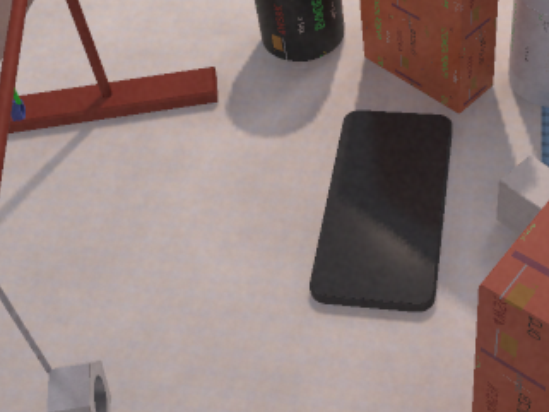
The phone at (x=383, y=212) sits 23.6 inches from the camera.
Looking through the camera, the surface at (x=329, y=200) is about 24.0 inches away.
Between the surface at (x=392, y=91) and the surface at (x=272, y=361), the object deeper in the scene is the surface at (x=392, y=91).
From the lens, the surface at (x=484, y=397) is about 15.6 inches away.
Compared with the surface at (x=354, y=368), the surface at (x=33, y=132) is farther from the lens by 6.1 inches.
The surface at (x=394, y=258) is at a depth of 22.7 inches.
